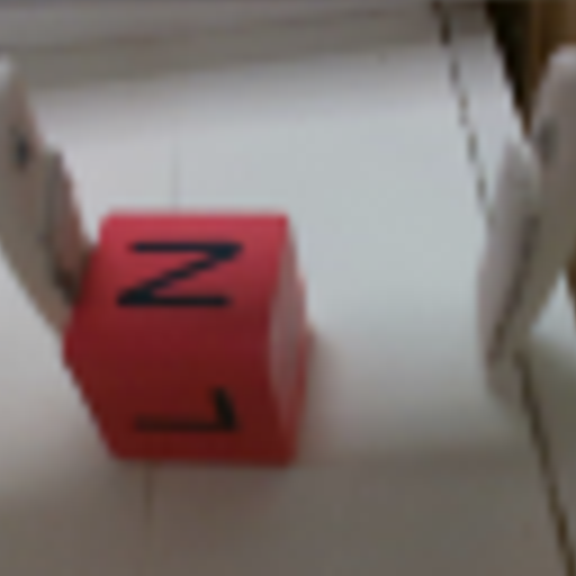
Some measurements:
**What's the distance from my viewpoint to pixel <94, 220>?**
9.3 in

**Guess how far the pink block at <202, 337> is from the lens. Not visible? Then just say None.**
6.3 in

